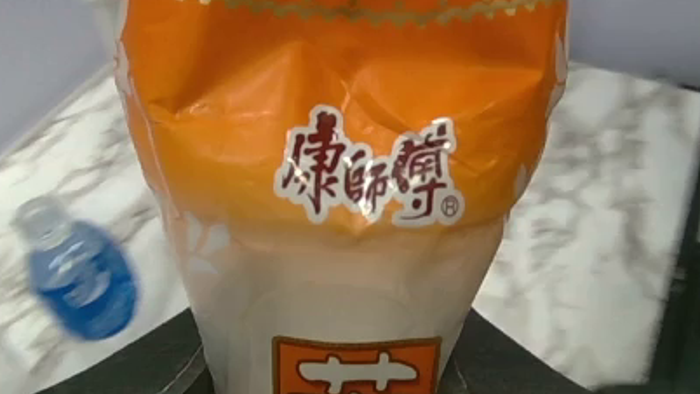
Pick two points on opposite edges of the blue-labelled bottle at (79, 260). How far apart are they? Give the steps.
Real size ≈ 5.8 cm
Opposite edges: (39, 295), (108, 236)
Size in the image = √((108 − 39)² + (295 − 236)²) = 91 px
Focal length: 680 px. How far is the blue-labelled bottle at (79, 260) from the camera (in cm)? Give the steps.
Distance from the camera = focal length × real size ÷ size in the image = 680 × 5.8 ÷ 91 = 43.3 cm
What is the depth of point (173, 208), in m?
0.08
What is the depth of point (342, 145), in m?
0.07
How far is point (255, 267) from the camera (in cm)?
7.7
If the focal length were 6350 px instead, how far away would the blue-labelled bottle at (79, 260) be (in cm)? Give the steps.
Distance from the camera = focal length × real size ÷ size in the image = 6350 × 5.8 ÷ 91 = 404.7 cm
